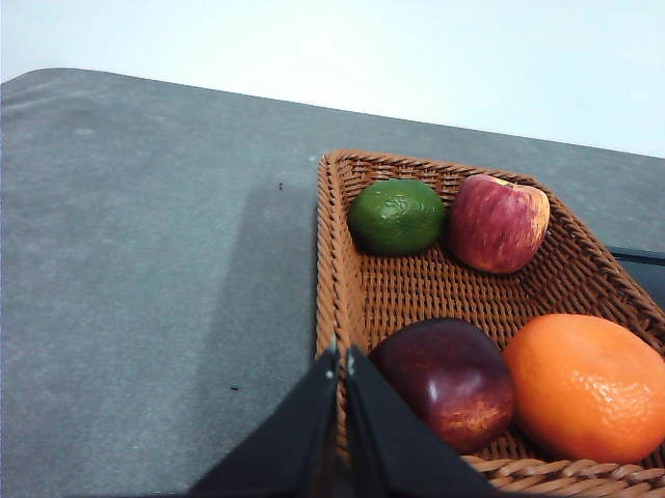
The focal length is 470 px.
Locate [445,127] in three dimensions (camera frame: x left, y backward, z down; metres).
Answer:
(-0.155, -0.737, -0.189)

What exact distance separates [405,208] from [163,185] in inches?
9.09

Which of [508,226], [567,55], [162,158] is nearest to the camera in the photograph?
[508,226]

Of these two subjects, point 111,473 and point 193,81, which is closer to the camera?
point 111,473

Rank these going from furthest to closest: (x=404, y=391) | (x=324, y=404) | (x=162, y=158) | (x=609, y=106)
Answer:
1. (x=609, y=106)
2. (x=162, y=158)
3. (x=404, y=391)
4. (x=324, y=404)

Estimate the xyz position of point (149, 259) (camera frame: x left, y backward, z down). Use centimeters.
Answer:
(14.0, -33.7, 0.8)

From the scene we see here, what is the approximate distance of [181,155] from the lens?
0.492 meters

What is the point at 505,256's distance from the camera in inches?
13.41

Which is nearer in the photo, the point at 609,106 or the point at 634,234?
the point at 634,234

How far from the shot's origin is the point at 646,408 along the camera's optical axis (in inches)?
7.96

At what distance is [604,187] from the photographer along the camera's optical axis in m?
0.622

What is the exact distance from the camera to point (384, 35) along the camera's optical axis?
66.4 centimetres

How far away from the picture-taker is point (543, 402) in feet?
0.701

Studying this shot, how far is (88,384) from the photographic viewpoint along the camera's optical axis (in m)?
0.243

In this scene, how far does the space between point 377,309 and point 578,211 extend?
34.6 cm

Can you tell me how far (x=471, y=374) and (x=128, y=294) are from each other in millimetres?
220

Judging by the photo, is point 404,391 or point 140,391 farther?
point 140,391

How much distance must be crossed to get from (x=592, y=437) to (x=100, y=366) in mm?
243

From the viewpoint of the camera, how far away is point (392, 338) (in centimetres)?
21.9

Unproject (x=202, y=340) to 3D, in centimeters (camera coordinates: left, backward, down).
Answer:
(8.5, -28.1, 5.5)

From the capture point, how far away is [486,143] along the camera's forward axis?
0.701 metres

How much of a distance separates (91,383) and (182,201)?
201mm

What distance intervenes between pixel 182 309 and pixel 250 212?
5.42 inches
